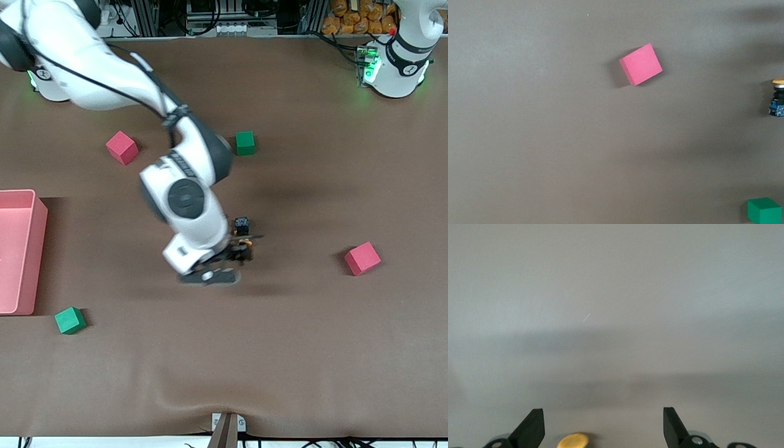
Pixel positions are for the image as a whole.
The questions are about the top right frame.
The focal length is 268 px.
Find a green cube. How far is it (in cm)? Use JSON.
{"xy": [764, 213], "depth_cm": 60.5}
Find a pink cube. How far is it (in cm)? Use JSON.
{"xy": [641, 64], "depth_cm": 51.7}
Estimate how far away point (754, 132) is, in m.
0.61
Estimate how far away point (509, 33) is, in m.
0.56
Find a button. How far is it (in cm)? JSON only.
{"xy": [782, 98], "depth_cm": 56.0}
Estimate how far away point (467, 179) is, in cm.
65.4
